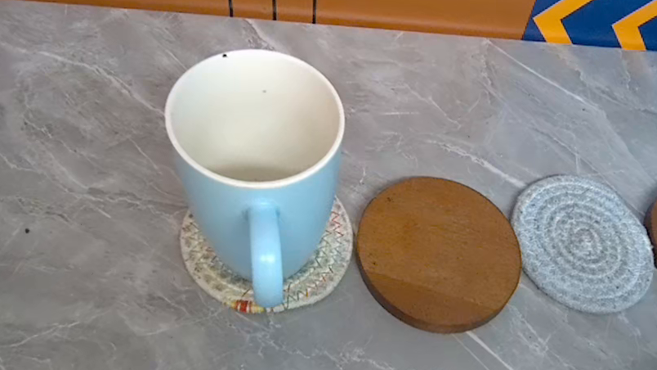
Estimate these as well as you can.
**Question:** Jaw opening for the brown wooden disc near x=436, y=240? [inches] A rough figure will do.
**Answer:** 4in

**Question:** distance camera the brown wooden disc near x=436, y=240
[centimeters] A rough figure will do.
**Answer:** 36cm

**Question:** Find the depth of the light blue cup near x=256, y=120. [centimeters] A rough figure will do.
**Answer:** 30cm

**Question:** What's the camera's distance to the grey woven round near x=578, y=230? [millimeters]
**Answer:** 393mm

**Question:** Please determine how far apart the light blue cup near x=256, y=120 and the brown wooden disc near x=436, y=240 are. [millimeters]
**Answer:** 133mm

